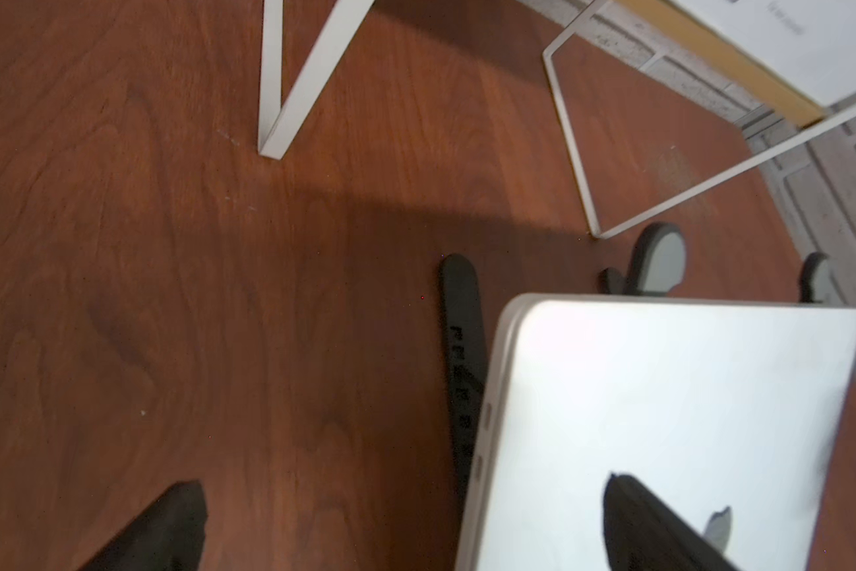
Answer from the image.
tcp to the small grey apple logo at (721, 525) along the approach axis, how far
0.059 metres.
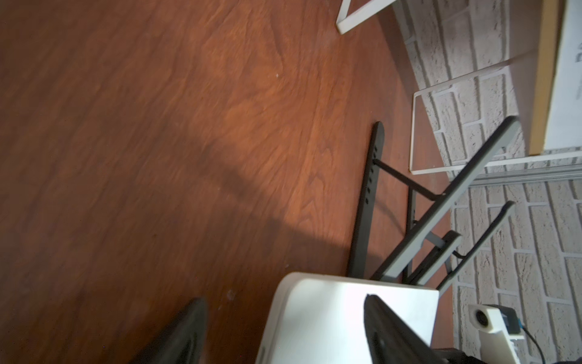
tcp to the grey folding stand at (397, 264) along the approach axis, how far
0.074 metres.
